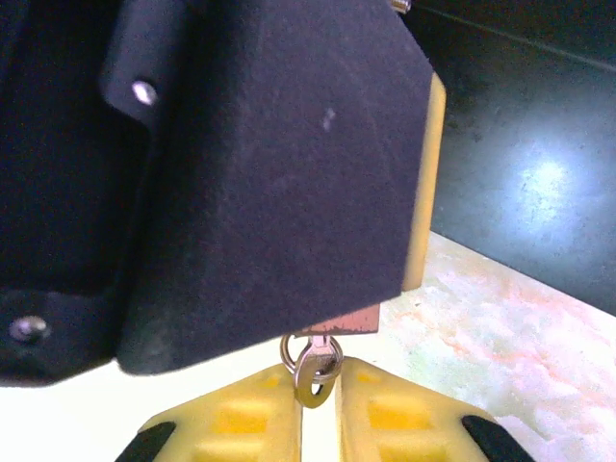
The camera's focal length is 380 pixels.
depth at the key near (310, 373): 0.079 m
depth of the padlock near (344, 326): 0.080 m
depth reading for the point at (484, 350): 0.179 m
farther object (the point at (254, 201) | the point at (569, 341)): the point at (569, 341)
